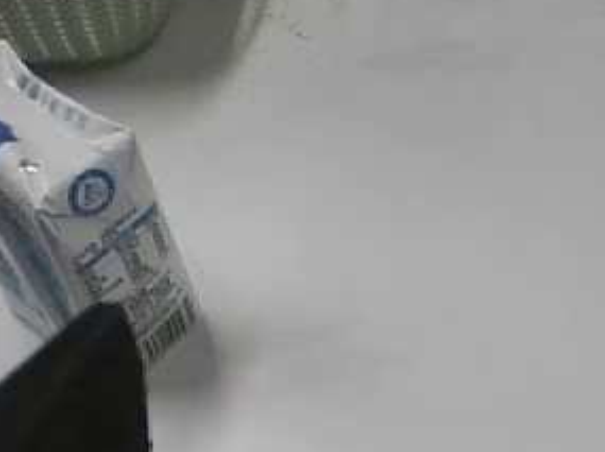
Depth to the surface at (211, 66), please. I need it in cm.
46 cm

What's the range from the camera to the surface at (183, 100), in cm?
45 cm

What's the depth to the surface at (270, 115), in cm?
43 cm

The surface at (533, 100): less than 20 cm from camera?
No

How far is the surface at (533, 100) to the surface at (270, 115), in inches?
4 in

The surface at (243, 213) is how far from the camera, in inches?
16 in

